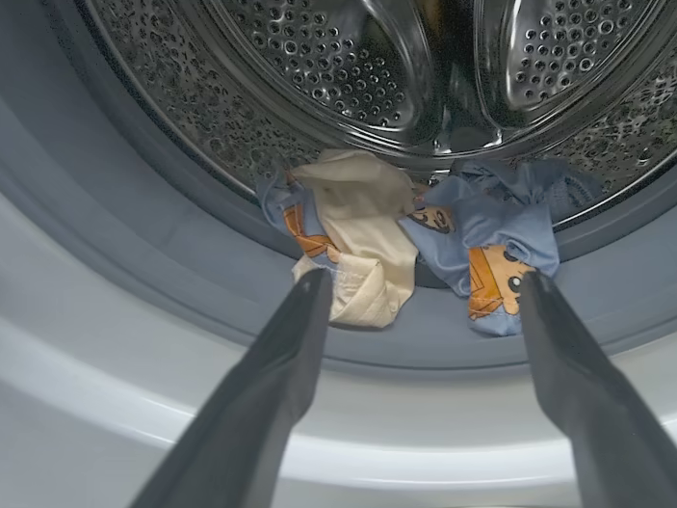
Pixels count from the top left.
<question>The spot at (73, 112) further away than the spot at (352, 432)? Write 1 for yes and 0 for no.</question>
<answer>0</answer>
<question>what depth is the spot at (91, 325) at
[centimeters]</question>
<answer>approx. 23.2 centimetres</answer>
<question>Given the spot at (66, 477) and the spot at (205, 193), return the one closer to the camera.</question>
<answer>the spot at (205, 193)</answer>
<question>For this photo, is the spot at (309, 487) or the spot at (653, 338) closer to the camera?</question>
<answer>the spot at (653, 338)</answer>
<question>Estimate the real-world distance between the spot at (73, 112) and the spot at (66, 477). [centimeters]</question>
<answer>approx. 22.6 centimetres</answer>
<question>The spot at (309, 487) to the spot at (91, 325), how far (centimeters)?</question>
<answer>approx. 14.2 centimetres</answer>
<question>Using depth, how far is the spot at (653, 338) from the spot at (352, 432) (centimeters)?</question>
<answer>approx. 16.6 centimetres</answer>
